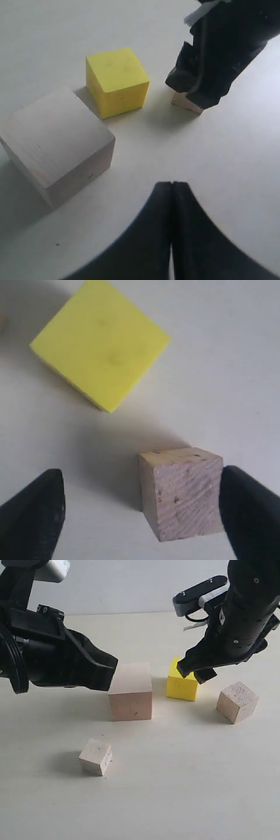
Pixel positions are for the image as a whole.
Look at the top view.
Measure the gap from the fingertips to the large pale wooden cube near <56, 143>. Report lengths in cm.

18.4

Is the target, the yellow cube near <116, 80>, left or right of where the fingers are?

left

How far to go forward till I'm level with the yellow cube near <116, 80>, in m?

0.242

